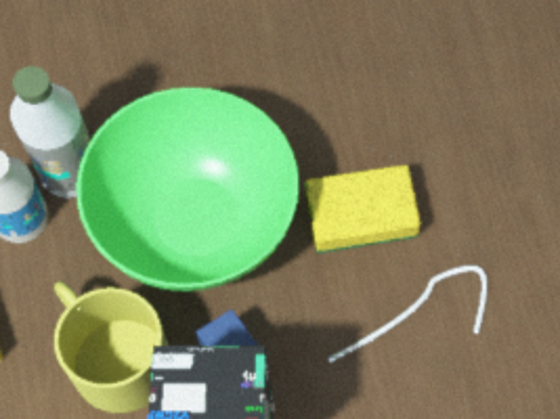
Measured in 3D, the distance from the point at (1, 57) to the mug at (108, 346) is 1.1 feet.
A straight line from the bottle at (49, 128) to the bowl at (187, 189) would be 0.6 feet long.
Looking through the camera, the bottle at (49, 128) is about 4.0 feet away.
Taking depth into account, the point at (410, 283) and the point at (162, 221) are 0.8 feet apart.
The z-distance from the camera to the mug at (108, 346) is 4.2 feet.
